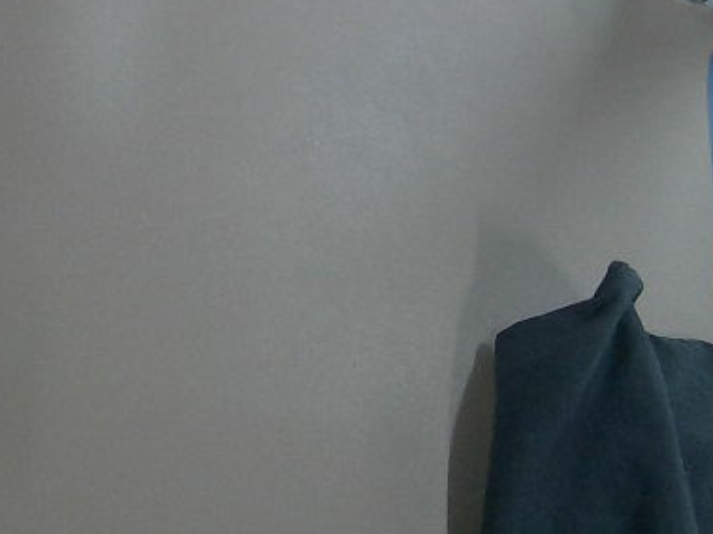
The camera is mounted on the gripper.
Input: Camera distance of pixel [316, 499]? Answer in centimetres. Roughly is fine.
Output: Approximately 31 centimetres.
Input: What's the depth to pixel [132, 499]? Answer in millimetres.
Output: Approximately 282 millimetres.
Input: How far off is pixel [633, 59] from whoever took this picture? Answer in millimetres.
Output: Approximately 484 millimetres.
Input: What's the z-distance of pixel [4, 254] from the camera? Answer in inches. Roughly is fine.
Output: Approximately 12 inches.
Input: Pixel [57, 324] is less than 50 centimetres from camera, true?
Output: Yes.
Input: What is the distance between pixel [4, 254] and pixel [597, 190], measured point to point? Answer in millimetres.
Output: Approximately 277 millimetres.
